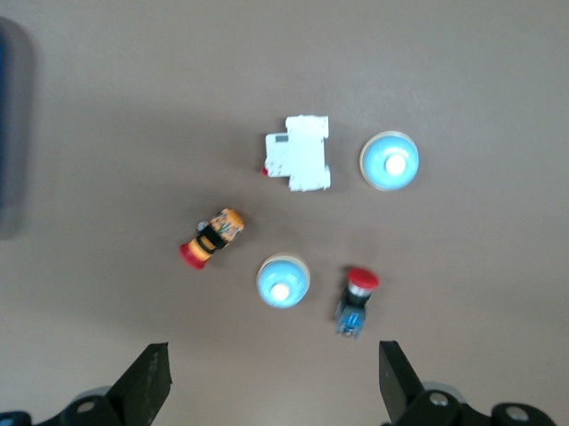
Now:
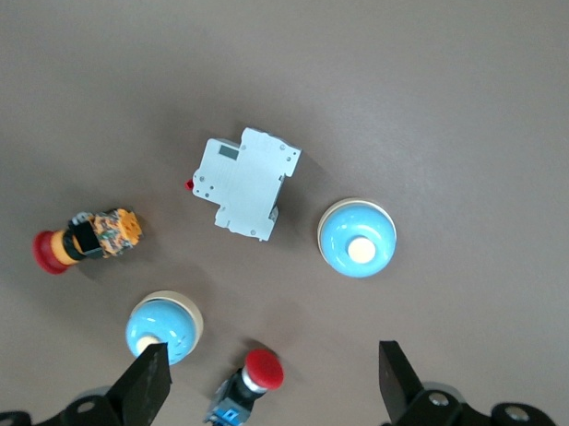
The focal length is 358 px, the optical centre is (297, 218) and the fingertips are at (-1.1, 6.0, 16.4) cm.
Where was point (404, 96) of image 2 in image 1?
[381, 50]
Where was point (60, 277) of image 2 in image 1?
[203, 270]
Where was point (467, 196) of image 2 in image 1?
[456, 99]
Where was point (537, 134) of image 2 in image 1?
[488, 33]
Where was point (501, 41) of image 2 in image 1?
out of view
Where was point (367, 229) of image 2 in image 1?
[393, 152]
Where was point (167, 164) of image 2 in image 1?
[242, 166]
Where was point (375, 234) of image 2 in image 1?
[401, 153]
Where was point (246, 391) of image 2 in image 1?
[356, 299]
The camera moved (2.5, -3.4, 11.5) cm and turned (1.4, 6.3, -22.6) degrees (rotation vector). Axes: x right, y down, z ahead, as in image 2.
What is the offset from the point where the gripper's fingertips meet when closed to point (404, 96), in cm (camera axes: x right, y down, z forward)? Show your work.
In image 1: (381, 50)
Lens distortion: small, but the point shifts too little to triangulate reliably
Depth ≈ 27.5 cm
Right of the camera = (x - centre x) · depth / focal length = (404 - 297) · 27.5 / 358 = 8.2 cm
Down from the camera = (y - centre y) · depth / focal length = (96 - 218) · 27.5 / 358 = -9.4 cm
Offset = (right, down, depth) - fingertips = (8.2, -9.4, 27.5) - (-1.1, 6.0, 16.4) = (9.3, -15.4, 11.1) cm
Is that point where the fingertips would close? no
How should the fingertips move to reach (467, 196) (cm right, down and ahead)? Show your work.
In image 1: (456, 99)
Lens distortion: small
With the camera's turn undone = (456, 99) rotated by (-1.4, -6.3, 22.6) degrees = (441, 173)
Parallax in x = 441 - 467 = -26 px
Pixels from centre = 441 - 297 = 144 px
Depth = (focal length · move right - pixels from centre · move ahead) / parallax = (358 · 2.5 - 144 · 11.5) / (-26) = (895 - 1656) / (-26) = -761 / (-26) = 29.3 cm
Right of the camera = (x - centre x) · depth / focal length = (467 - 297) · 29.3 / 358 = 13.9 cm
Down from the camera = (y - centre y) · depth / focal length = (196 - 218) · 29.3 / 358 = -1.8 cm
Offset = (right, down, depth) - fingertips = (13.9, -1.8, 29.3) - (-1.1, 6.0, 16.4) = (15.0, -7.8, 12.9) cm
Is that point where the fingertips would close? no
